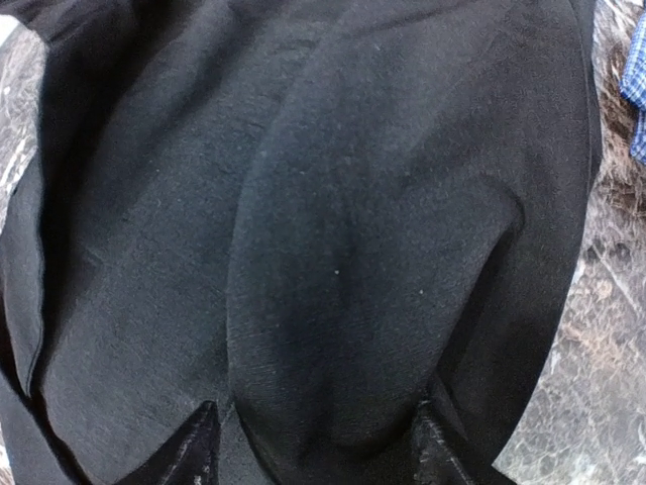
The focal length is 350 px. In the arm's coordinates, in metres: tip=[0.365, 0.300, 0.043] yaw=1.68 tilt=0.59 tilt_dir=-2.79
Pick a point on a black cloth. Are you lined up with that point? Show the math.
Black cloth: at (293, 211)
Going straight down, the gripper lands at: (315, 418)
Error right in the picture: about -0.005 m
Error up in the picture: about 0.060 m
Picture right, in the arm's axes = (cos(yaw), sin(yaw)) = (cos(1.68), sin(1.68)) = (-0.109, 0.994)
Picture up, in the arm's axes = (-sin(yaw), cos(yaw)) = (-0.994, -0.109)
Move = error right * picture right + error up * picture up = -0.005 * (-0.109, 0.994) + 0.060 * (-0.994, -0.109) = (-0.059, -0.012) m
Goal = tip + move = (0.365, 0.300) + (-0.059, -0.012) = (0.306, 0.288) m
Distance to move = sqrt((-0.059)^2 + (-0.012)^2) = 0.060 m
Lined up (within 0.02 m)? 0.060 >= 0.02, so no
